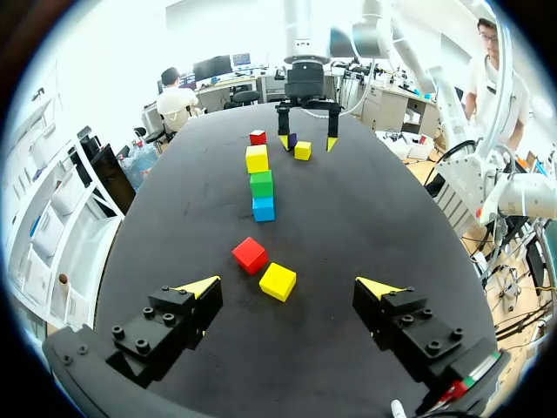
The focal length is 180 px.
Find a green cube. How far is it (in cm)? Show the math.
Pixel: (259, 180)
Edges: (260, 172), (263, 197)
Span in pixels = √((263 − 260)² + (197 − 172)²) = 25 px
Physical span ≈ 3.6 cm
Distance = focal length × physical span / span in pixels = 180 × 3.6 / 25 = 25.9 cm
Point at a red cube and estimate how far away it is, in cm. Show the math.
Pixel: (250, 254)
Edges: (239, 244), (261, 266)
Span in pixels = √((261 − 239)² + (266 − 244)²) = 31 px
Physical span ≈ 4.0 cm
Distance = focal length × physical span / span in pixels = 180 × 4.0 / 31 = 23.2 cm
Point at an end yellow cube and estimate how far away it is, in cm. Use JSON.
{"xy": [302, 150], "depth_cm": 37.7}
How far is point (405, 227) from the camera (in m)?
0.262
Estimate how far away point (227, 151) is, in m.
0.440
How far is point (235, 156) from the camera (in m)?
0.420
